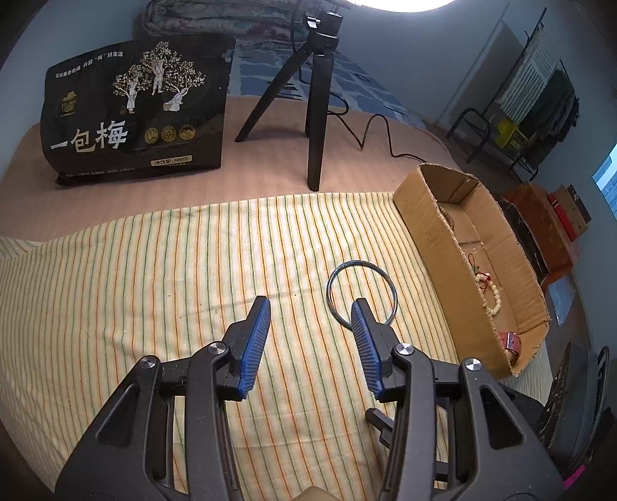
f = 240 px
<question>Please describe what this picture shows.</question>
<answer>Black robotic gripper fingers with blue pads extend over a striped cloth on which a ring lies, with an open cardboard box, a black package and a tripod nearby in a room.</answer>
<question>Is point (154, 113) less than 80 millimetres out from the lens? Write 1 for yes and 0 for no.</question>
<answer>0</answer>
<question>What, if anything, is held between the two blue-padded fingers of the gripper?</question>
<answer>Nothing is held between the fingers.</answer>
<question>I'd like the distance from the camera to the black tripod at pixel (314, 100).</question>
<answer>216 millimetres</answer>
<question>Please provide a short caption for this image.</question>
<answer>Robotic gripper above a striped cloth</answer>
